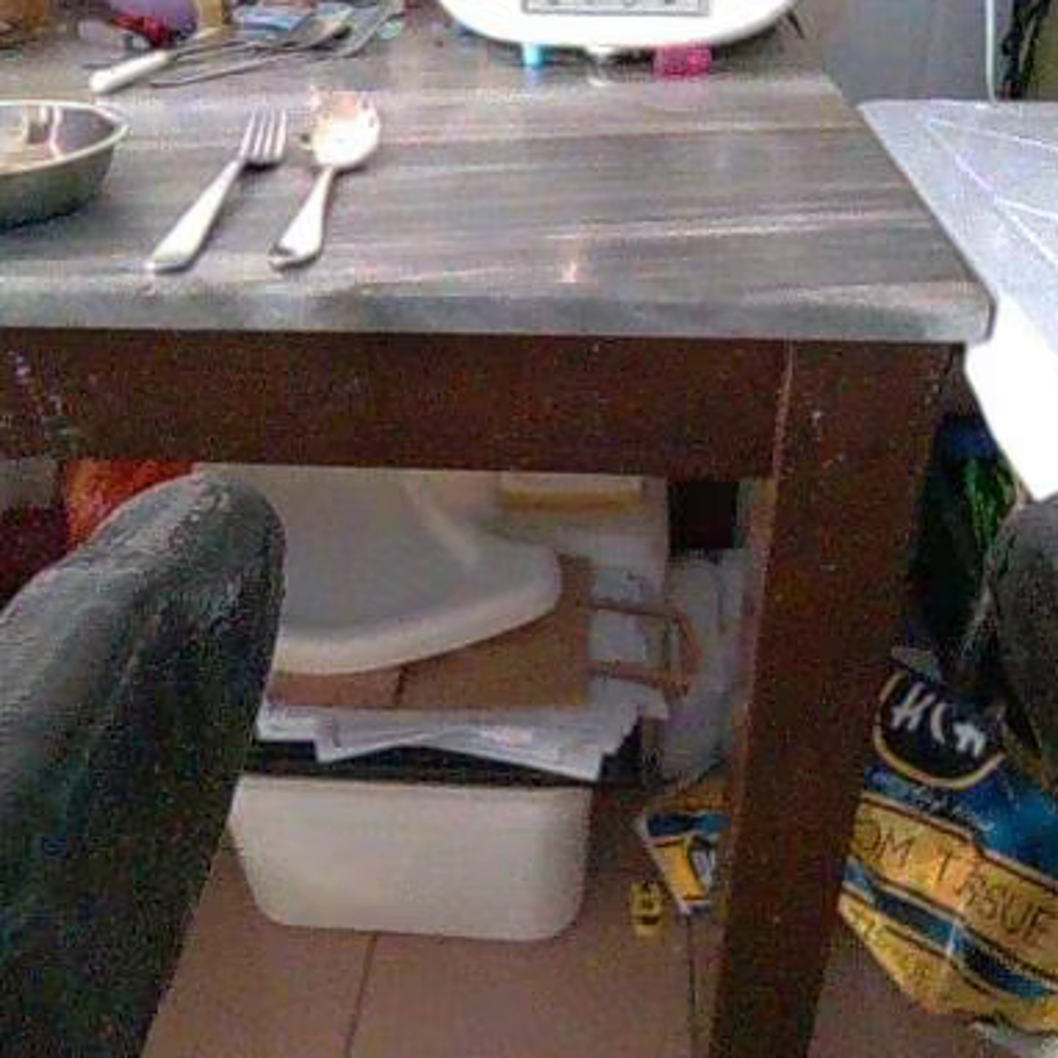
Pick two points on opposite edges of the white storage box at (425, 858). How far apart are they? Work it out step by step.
Actual span: about 29.1 cm
Endpoints: (240, 851), (586, 865)
Span in the image = sqrt((586 - 240)^2 + (865 - 851)^2) = 346 px
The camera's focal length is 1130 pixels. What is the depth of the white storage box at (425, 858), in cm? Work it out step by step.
Depth = focal length * actual span / span in the image = 1130 * 29.1 / 346 = 95.0 cm
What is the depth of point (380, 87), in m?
0.69
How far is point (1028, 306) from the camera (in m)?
0.39
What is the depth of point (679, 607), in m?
0.97
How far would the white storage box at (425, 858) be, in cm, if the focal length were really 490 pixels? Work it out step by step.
Depth = focal length * actual span / span in the image = 490 * 29.1 / 346 = 41.2 cm
